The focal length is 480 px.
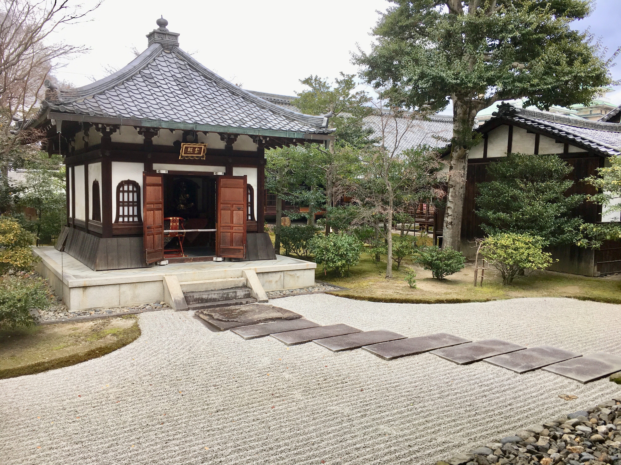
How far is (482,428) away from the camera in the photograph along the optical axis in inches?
184

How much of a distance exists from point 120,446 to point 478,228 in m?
13.9

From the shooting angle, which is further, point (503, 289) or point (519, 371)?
point (503, 289)

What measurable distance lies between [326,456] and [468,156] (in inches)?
552

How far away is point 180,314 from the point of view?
30.3 ft

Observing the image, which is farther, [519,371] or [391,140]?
[391,140]

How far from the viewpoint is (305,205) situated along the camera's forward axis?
17.5 m

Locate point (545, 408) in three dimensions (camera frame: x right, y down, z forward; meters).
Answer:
(2.55, 1.91, 5.18)

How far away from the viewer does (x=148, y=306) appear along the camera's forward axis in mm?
9914

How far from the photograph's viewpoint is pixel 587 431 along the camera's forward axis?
4.59 m

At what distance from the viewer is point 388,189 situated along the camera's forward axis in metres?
12.6

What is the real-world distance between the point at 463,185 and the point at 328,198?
4.26 metres

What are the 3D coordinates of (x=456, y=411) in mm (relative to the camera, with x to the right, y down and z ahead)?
(1537, 1893, 5043)

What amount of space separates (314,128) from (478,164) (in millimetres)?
6684

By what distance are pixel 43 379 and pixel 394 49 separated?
12.8 m

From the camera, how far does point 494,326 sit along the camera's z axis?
8.62m

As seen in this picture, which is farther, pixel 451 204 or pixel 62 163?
pixel 62 163

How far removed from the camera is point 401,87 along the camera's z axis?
14.0 metres

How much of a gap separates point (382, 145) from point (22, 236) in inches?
348

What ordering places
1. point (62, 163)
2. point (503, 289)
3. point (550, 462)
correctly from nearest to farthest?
point (550, 462) → point (503, 289) → point (62, 163)

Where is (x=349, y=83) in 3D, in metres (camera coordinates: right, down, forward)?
(1.55, -5.89, 18.86)

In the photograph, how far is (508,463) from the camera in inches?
159

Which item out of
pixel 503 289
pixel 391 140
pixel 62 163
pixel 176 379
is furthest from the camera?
pixel 391 140
